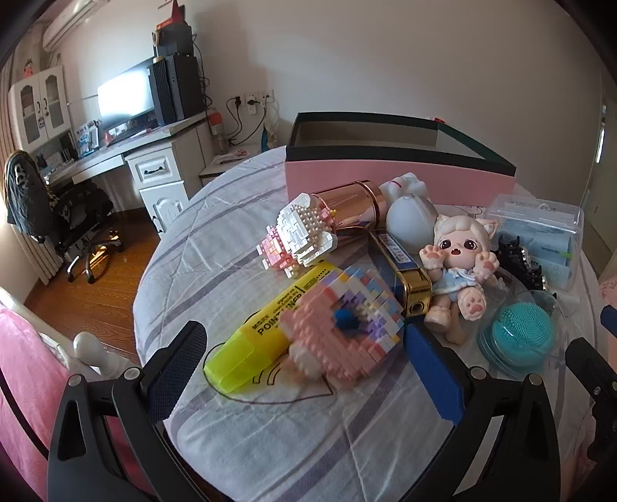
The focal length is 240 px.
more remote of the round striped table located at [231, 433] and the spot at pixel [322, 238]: spot at pixel [322, 238]
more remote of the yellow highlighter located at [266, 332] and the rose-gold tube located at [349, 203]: rose-gold tube
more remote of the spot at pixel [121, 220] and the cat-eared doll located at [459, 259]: spot at pixel [121, 220]
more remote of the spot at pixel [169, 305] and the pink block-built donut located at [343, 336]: spot at pixel [169, 305]
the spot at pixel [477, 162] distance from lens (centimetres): 18.9
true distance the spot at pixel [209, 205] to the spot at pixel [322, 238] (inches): 6.1
